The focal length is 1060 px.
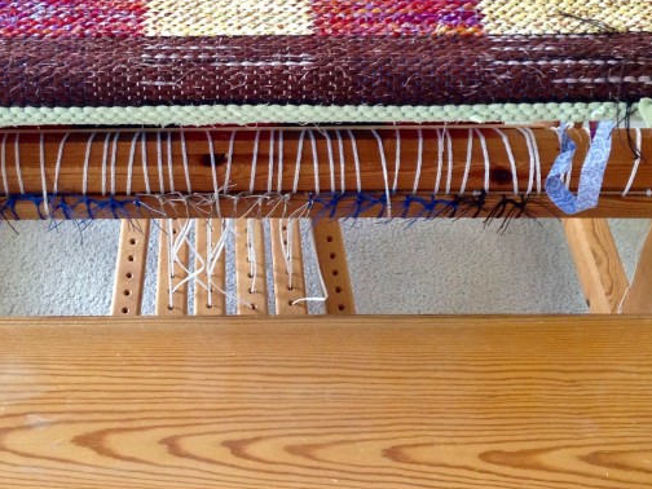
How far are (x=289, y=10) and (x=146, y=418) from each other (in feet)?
1.33

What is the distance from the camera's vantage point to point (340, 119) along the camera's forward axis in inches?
34.2

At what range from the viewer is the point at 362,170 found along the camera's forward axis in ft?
3.75

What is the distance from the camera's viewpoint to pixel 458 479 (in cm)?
98

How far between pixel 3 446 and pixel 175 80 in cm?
39

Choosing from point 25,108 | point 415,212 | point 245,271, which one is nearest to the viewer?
point 25,108

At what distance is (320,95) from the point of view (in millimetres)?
844

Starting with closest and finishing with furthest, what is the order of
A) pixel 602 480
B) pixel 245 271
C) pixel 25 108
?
1. pixel 25 108
2. pixel 602 480
3. pixel 245 271

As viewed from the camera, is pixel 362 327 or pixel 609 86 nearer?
pixel 609 86

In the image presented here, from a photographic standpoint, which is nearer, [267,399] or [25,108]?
[25,108]

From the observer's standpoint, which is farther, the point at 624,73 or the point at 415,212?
the point at 415,212

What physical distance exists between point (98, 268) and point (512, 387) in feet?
3.84

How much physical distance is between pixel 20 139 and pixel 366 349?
430 mm

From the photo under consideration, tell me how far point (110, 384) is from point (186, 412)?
82 millimetres

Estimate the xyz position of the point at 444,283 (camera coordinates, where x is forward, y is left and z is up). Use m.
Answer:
(2.08, -0.23, -0.08)

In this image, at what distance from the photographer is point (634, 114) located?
89 centimetres

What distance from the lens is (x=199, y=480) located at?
0.96 m

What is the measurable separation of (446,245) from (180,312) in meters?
0.69

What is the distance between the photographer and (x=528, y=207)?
1275 millimetres

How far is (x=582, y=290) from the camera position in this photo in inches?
81.4

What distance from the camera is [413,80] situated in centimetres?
84

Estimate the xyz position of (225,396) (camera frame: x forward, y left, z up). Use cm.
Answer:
(103, 10, -15)

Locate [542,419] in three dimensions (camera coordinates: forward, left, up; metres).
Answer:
(1.04, -0.21, -0.17)
